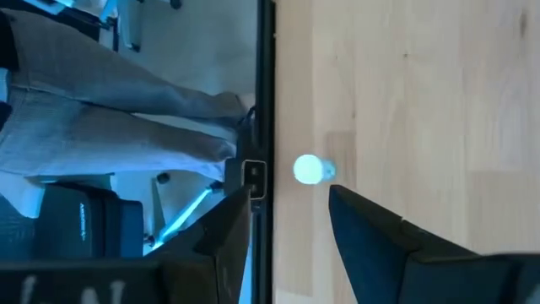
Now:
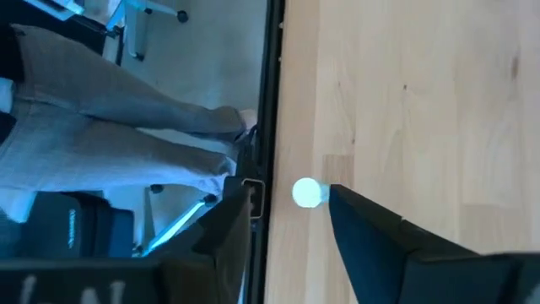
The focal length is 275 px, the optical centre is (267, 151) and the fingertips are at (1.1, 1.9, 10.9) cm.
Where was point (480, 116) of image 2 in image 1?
[486, 80]
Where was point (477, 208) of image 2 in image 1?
[484, 174]
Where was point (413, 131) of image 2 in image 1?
[415, 100]
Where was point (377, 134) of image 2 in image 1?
[378, 106]
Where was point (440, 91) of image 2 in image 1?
[442, 56]
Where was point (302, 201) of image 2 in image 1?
[304, 178]
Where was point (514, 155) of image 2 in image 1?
[522, 118]
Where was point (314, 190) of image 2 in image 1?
[316, 166]
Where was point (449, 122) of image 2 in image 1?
[453, 88]
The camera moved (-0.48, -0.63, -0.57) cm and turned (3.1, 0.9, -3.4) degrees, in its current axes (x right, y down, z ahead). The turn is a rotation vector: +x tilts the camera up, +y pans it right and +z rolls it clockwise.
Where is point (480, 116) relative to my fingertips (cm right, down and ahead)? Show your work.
Same point in image 1: (486, 80)
Lens distortion: small
With the camera's turn undone = (486, 80) rotated by (-3.1, -0.9, 3.4) degrees = (480, 109)
Shift in y = 109 − 116 = -7 px, too small to triangulate
Depth by eye ≈ 24.8 cm
Right of the camera ≈ 19.5 cm
Down from the camera ≈ -3.1 cm
Offset = (right, down, depth) − fingertips = (19.5, -3.1, 24.8) − (1.1, 1.9, 10.9) = (18.4, -5.0, 13.9) cm
If I closed now, would that point be between the fingertips? no
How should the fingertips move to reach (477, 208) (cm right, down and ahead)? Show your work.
Same point in image 1: (484, 174)
Lens distortion: small
With the camera's turn undone = (484, 174) rotated by (-3.1, -0.9, 3.4) degrees = (476, 201)
Shift in y = 201 − 208 = -7 px, too small to triangulate
Depth by eye ≈ 23.7 cm
Right of the camera ≈ 18.4 cm
Down from the camera ≈ 5.0 cm
Offset = (right, down, depth) − fingertips = (18.4, 5.0, 23.7) − (1.1, 1.9, 10.9) = (17.3, 3.1, 12.8) cm
If I closed now, would that point be between the fingertips? no
